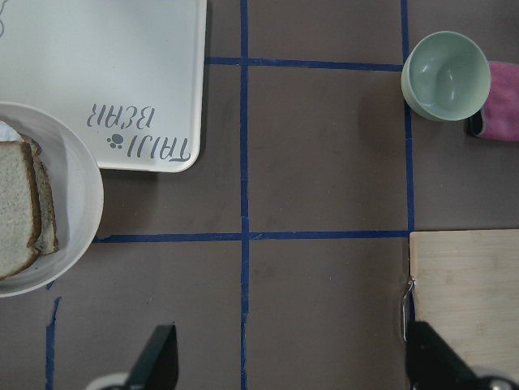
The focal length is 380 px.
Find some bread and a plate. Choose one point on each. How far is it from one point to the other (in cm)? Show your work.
Bread: pixel (20, 215), depth ≈ 41.7 cm
Plate: pixel (73, 170), depth ≈ 44.3 cm
Difference in the image plane ≈ 6.9 cm
Depth difference = 44.3 - 41.7 = 2.6 cm
Total distance = √(difference in the image plane² + depth difference²) = √(6.9² + 2.6²) = 7.4 cm
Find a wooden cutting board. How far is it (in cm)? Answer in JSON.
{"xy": [465, 271], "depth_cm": 52.8}
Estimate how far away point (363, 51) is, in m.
0.536
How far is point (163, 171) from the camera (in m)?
0.488
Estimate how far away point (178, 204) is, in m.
0.496
